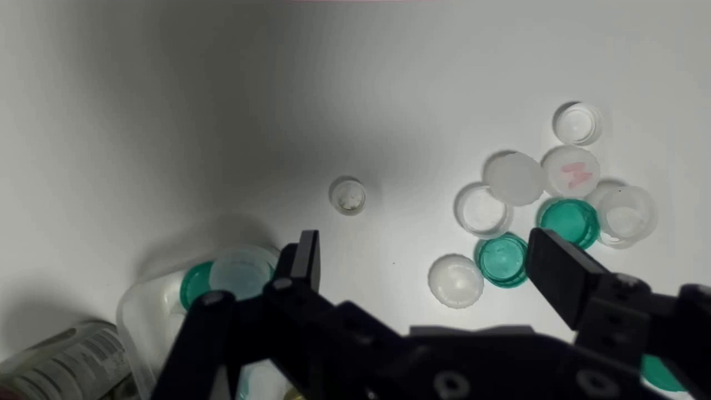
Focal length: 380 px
Q: Does the photo show a green cap? Write 1 for yes and 0 for no.
A: 1
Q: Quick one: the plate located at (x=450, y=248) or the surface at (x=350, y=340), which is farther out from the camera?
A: I can't answer that: there isn't a plate in the photo.
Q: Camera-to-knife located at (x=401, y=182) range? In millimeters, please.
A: I don't see a knife.
